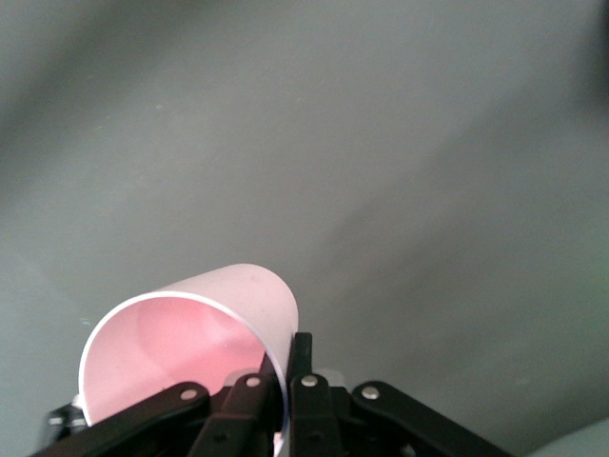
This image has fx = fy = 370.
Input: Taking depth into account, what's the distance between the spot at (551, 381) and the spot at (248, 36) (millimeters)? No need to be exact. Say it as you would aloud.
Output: seven hundred ninety millimetres
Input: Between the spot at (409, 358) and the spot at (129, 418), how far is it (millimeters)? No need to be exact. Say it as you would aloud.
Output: six hundred fifty-four millimetres
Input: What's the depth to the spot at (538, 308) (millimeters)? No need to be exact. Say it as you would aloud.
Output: six hundred thirty-two millimetres
